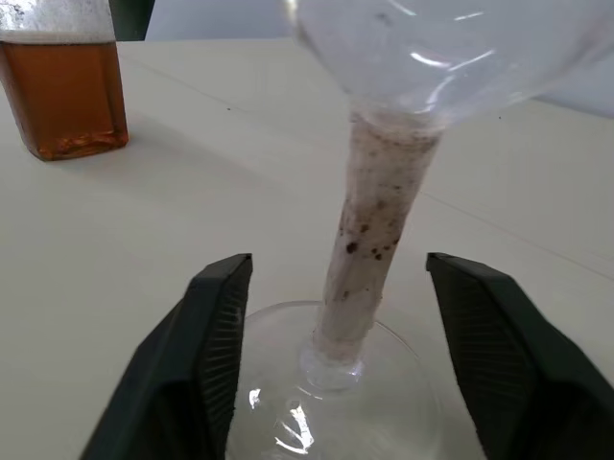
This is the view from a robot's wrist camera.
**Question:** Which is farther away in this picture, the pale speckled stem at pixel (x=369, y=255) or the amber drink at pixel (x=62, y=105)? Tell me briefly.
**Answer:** The amber drink lies farther out.

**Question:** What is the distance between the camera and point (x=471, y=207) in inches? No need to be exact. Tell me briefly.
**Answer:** Point (x=471, y=207) sits about 8 inches away.

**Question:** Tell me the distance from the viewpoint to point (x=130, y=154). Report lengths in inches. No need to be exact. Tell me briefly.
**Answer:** 9 inches or so.

